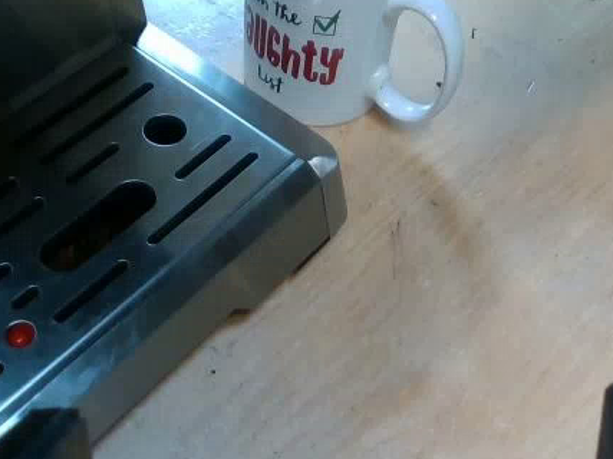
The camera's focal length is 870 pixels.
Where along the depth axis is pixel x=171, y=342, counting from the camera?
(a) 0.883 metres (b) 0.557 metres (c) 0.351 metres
c
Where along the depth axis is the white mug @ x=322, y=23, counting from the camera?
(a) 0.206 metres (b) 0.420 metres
b
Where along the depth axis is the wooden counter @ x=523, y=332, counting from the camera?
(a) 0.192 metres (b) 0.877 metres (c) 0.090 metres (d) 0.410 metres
d
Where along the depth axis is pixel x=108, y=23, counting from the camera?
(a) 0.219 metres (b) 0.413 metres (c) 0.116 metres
b
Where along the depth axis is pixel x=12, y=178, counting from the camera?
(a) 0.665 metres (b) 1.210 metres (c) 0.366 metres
c
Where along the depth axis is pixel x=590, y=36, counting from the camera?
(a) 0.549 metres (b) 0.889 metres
a
